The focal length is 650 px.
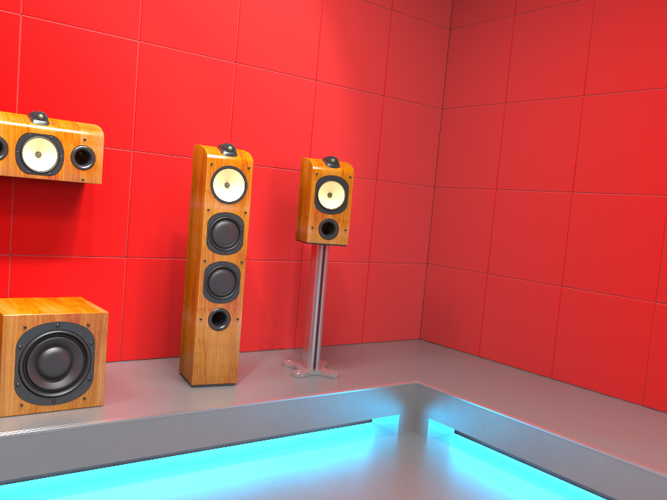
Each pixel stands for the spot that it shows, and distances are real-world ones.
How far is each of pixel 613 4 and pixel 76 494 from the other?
3273mm

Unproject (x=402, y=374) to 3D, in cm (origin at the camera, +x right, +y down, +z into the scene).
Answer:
(35, 63, 332)

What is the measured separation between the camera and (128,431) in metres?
2.32

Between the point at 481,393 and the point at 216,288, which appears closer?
the point at 216,288

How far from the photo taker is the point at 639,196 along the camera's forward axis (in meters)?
3.16

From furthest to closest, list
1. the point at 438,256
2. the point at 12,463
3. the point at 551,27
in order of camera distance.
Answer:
the point at 438,256, the point at 551,27, the point at 12,463

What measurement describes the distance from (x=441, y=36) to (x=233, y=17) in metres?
1.48

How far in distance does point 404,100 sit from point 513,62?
0.66 metres

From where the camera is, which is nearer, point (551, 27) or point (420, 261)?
point (551, 27)

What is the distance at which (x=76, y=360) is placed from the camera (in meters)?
2.37

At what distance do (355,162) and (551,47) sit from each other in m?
1.23

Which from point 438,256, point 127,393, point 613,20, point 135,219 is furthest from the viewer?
point 438,256

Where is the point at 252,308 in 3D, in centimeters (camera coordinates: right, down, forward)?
(-44, 31, 350)

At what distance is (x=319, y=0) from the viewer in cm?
356

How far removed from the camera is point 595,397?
320cm

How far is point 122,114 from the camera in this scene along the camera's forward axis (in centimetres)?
297

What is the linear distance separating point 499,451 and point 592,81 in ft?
6.29

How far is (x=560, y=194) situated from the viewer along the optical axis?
3504 millimetres

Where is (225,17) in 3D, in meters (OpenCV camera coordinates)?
(-0.54, -1.15, 3.23)

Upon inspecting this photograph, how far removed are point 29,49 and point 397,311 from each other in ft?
8.31

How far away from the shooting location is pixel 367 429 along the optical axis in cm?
317

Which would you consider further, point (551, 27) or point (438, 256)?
point (438, 256)

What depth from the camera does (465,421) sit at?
294cm
